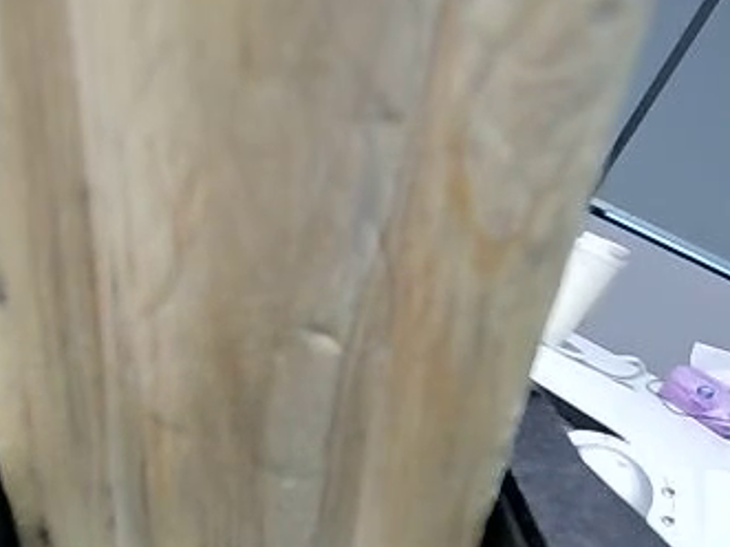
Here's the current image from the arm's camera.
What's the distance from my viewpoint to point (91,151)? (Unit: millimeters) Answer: Approx. 46 mm
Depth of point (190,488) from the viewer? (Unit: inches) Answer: Approx. 2.2 in
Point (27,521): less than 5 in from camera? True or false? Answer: True
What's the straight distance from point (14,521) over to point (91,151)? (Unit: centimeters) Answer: Approx. 3.7 cm
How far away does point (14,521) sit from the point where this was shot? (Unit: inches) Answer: Approx. 2.3 in
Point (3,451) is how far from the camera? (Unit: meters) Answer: Approx. 0.055 m
